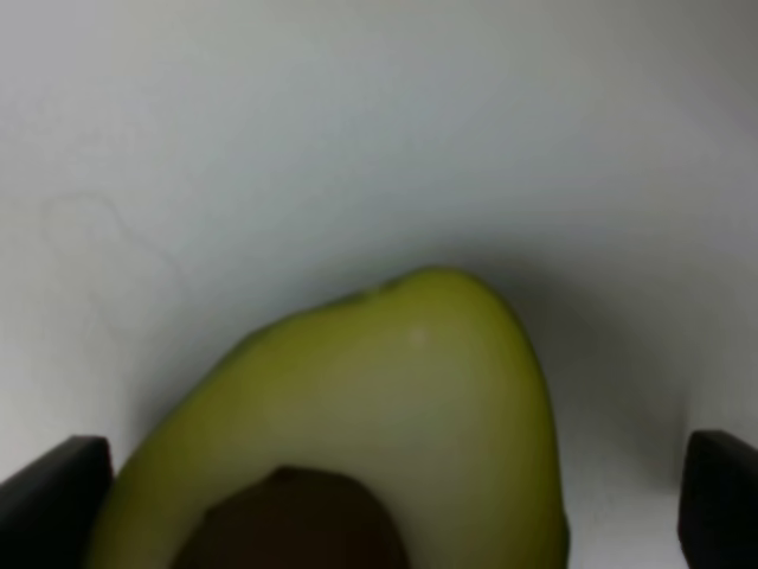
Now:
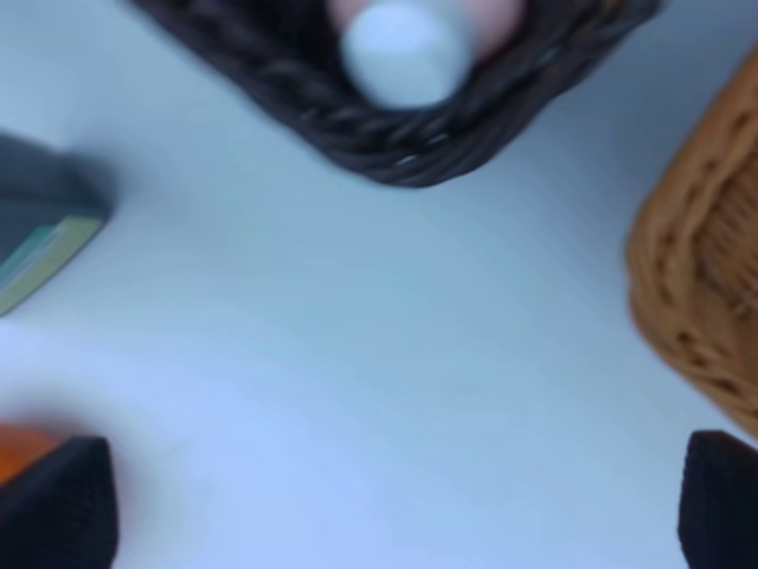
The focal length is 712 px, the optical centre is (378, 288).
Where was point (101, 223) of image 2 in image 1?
out of view
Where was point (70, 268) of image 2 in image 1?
out of view
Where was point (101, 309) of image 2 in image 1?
out of view
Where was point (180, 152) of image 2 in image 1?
out of view
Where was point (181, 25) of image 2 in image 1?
out of view
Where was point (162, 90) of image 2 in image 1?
out of view
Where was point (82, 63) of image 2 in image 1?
out of view
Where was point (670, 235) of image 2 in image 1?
out of view
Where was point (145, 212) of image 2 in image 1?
out of view
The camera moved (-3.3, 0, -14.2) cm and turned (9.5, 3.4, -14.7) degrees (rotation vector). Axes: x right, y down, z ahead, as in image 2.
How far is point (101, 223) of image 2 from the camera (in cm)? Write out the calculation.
Match in image 1: out of view, so can't triangulate
Estimated depth ≈ 25.4 cm
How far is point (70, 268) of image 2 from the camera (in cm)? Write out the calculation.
Match in image 1: out of view, so can't triangulate
Estimated depth ≈ 26.2 cm
